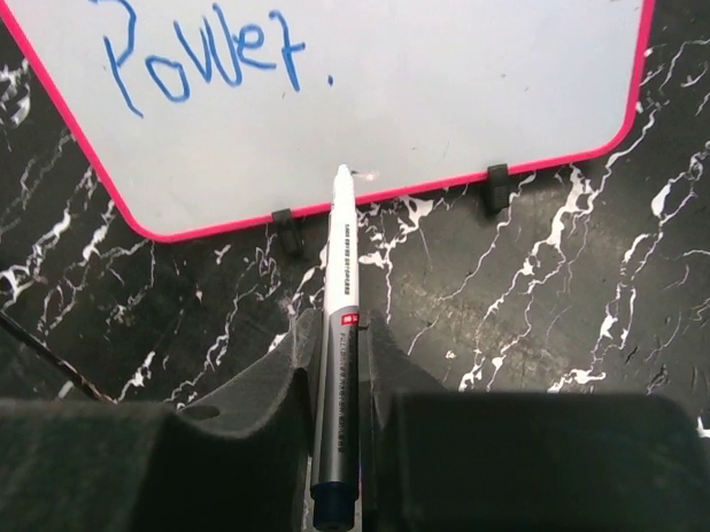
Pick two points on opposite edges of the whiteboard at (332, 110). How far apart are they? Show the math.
Actual size: about 35.1 cm
Opposite edges: (59, 110), (633, 110)
Apparent size = 633 - 59 = 574 px
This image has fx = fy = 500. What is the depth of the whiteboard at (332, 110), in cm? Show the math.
Depth = focal length * actual size / apparent size = 500 * 35.1 / 574 = 30.6 cm
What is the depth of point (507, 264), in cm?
35.4
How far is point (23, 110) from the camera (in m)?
0.42
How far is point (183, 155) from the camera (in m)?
0.32
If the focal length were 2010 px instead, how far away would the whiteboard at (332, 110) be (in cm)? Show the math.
Depth = focal length * actual size / apparent size = 2010 * 35.1 / 574 = 122.9 cm
